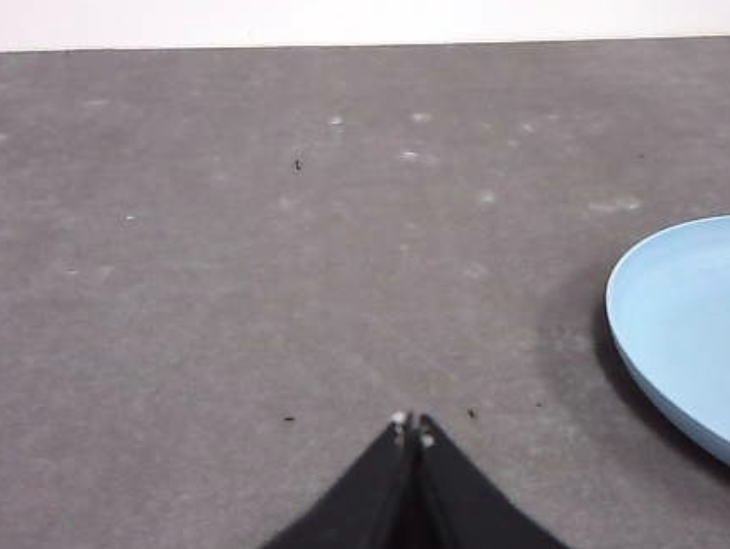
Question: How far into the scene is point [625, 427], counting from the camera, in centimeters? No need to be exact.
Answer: about 30 centimeters

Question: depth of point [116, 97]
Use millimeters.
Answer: about 627 millimeters

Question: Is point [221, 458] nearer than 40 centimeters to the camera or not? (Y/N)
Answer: Y

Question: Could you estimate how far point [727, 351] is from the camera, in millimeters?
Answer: about 328 millimeters

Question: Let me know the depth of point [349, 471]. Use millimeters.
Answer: about 108 millimeters

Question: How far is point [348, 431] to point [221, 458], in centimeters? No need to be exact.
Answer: about 5 centimeters

